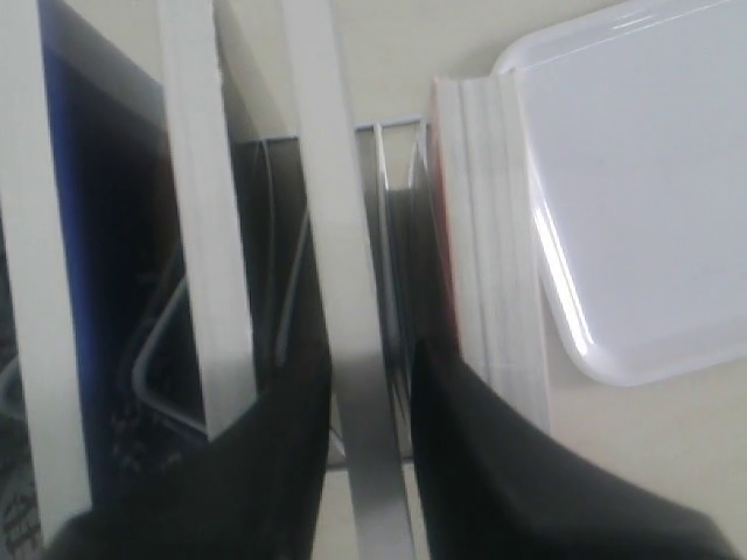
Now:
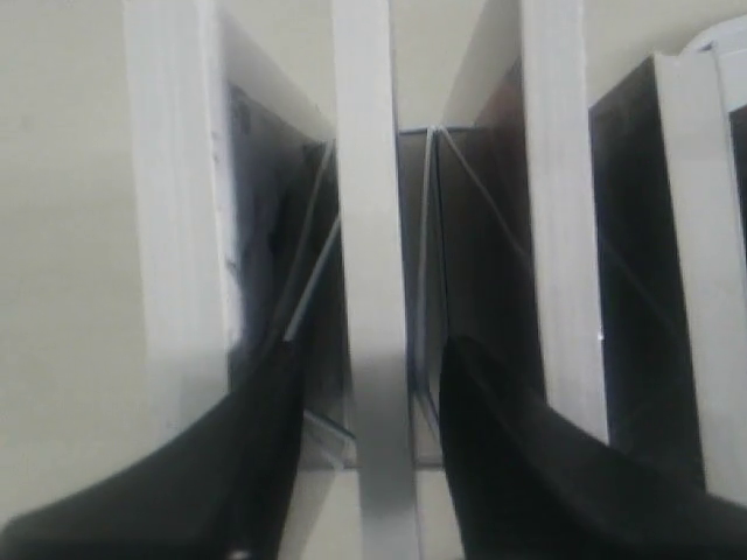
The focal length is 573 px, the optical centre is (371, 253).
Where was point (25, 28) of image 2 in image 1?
out of view
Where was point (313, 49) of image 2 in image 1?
[151, 65]
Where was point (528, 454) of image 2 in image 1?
on the gripper
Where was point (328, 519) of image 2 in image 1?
hidden
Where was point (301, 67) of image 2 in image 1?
hidden
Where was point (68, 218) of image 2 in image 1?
out of view
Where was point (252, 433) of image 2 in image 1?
on the gripper
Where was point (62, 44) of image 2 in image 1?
out of view
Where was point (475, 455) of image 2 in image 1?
on the gripper
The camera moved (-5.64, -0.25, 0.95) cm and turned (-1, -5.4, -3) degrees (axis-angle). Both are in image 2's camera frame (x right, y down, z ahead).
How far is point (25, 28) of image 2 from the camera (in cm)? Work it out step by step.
Match in image 1: out of view, so can't triangulate
Depth ~ 36.9 cm
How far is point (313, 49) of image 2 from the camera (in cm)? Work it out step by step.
Match in image 1: (151, 65)
Lens distortion: small
With the camera's turn undone = (151, 65) rotated by (1, 5.4, 3) degrees = (220, 50)
Disparity in x = 220 - 313 = -93 px
Pixels from centre = 220 - 371 = -151 px
Depth = (focal length * move right - pixels from centre * move ahead) / disparity = (573 * (-5.64) - (-151) * 0.95) / (-93) = (-3231.72 - (-143.45)) / (-93) = -3088.27 / (-93) = 33.2 cm
